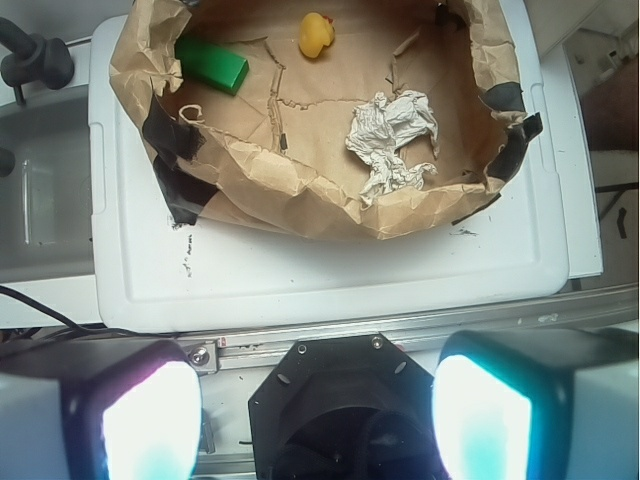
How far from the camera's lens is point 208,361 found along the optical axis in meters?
0.278

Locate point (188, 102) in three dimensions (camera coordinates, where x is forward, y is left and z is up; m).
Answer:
(0.284, 0.101, 0.125)

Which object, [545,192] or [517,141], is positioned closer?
[517,141]

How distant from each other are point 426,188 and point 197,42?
0.231m

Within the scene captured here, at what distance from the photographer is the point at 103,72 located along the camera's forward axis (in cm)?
29.3

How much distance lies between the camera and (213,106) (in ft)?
0.934

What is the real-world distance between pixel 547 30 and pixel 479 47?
15.4 cm

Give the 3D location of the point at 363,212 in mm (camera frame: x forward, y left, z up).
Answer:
(185, -33, 18)

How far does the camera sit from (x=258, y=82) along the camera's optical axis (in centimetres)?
28.6

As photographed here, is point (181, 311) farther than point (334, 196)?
Yes

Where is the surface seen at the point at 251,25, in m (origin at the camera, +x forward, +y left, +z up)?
(0.282, 0.047, 0.194)

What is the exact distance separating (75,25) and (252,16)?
0.177 metres

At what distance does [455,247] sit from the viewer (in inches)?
10.99

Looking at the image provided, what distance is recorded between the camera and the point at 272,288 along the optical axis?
28.1 centimetres

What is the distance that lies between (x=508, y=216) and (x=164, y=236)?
30.0 cm

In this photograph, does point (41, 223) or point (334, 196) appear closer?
point (334, 196)

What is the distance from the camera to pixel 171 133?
0.597 ft

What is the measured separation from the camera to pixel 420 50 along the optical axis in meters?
0.287

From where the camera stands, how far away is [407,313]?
27.9cm

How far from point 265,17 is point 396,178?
18.4cm

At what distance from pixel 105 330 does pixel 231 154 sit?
0.213m
